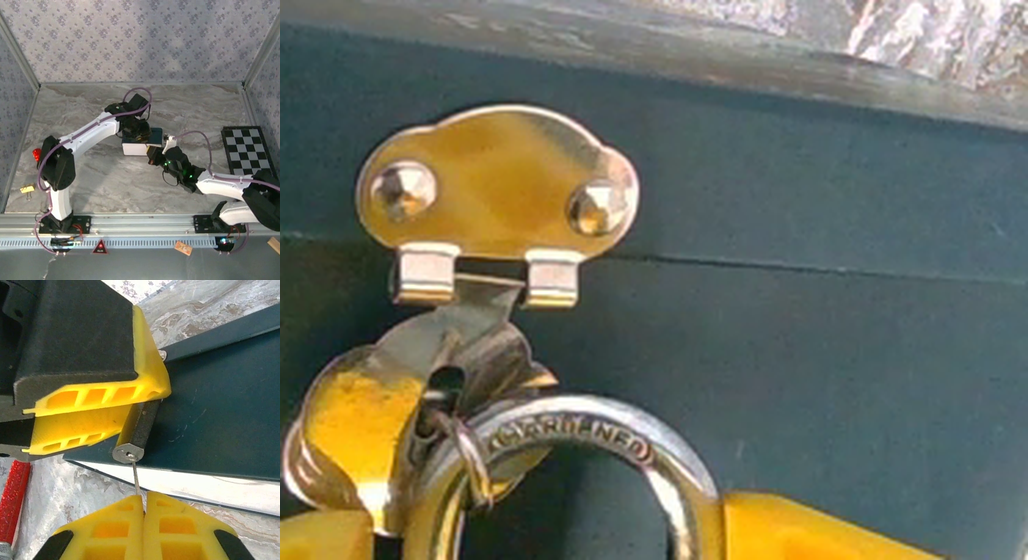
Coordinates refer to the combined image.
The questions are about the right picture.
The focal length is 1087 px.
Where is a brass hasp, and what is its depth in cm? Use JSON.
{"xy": [499, 186], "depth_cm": 8.4}
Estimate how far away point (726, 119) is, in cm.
9.0
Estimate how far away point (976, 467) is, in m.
0.123
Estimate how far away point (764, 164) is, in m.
0.093
